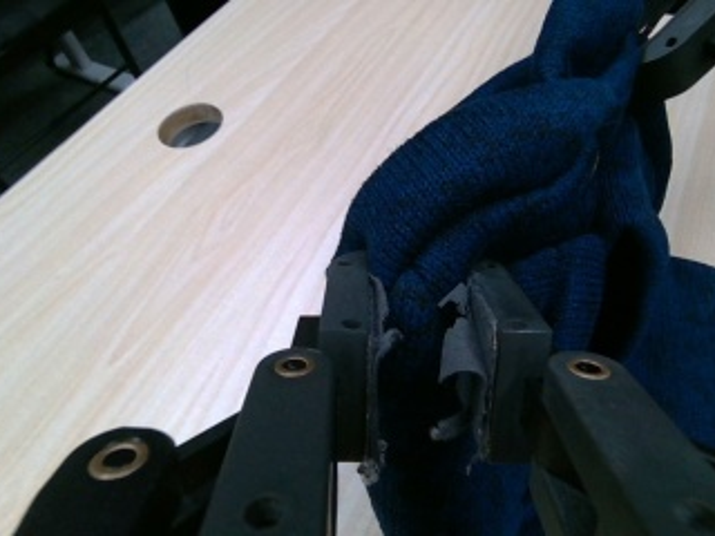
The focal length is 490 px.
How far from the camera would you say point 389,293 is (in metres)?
0.103

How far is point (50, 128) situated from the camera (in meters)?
1.423

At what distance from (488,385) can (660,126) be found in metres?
0.141

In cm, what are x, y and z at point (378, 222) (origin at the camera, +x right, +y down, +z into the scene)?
(0.5, -1.0, 10.9)

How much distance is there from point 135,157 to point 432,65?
0.771 ft

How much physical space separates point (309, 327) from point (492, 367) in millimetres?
35

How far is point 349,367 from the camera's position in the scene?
0.079m

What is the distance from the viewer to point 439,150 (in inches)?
4.24

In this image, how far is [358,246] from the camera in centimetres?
12.3

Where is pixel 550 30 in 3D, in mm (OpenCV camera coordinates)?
(58, -71, 142)

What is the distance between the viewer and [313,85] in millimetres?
380

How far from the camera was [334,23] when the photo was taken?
0.428 metres

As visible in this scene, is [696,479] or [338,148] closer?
[696,479]

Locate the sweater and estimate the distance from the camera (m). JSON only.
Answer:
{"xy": [568, 177], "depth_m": 0.111}

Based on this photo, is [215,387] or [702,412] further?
[215,387]

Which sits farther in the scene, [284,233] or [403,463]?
[284,233]

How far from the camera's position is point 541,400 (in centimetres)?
7.2

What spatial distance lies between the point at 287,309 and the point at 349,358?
0.194 m
